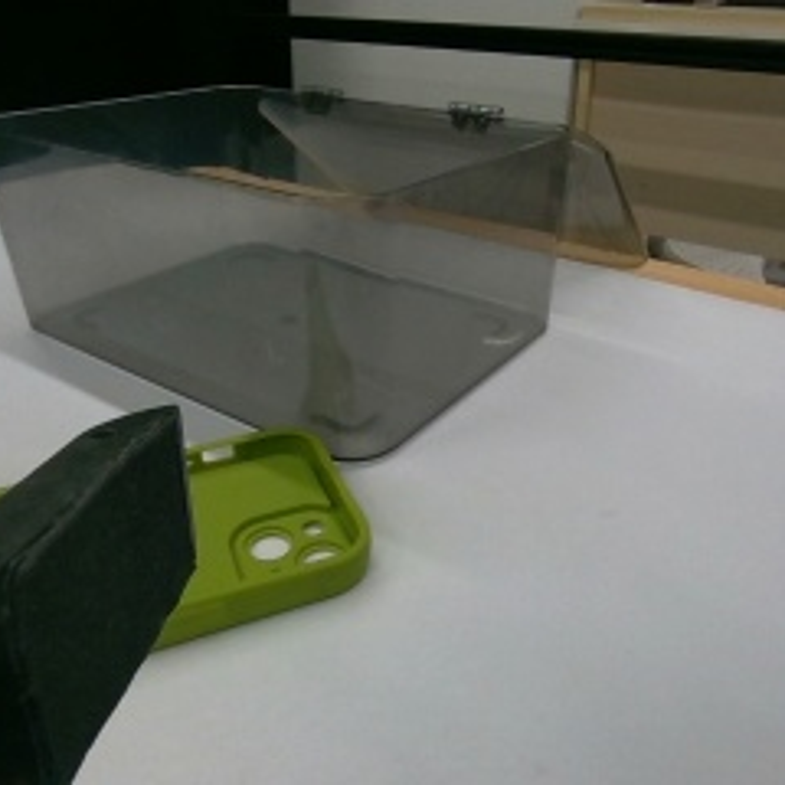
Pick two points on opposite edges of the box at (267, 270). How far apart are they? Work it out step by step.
Real size ≈ 25.0 cm
Opposite edges: (10, 256), (546, 286)
Apparent size = √((546 - 10)² + (286 - 256)²) = 537 px
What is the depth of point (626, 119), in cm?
139.0
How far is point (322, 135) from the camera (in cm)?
41.2
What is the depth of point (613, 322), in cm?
37.5
